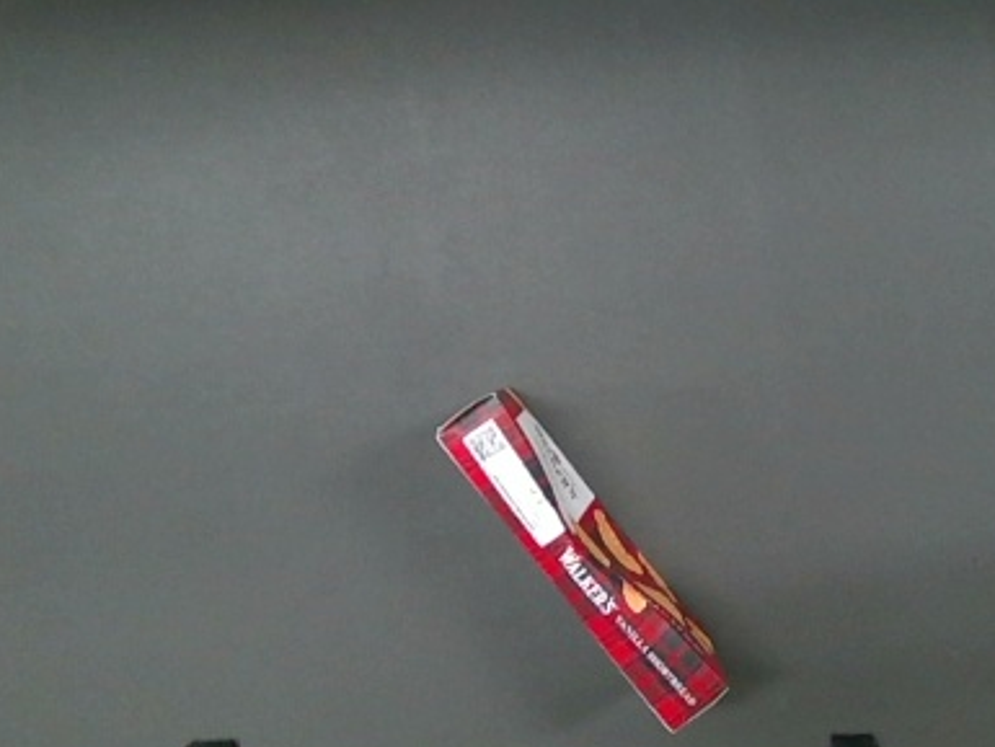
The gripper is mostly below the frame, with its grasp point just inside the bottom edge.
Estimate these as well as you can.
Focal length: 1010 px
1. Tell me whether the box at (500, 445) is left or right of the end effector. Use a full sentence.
With the gripper as reference, the box at (500, 445) sits to the left.
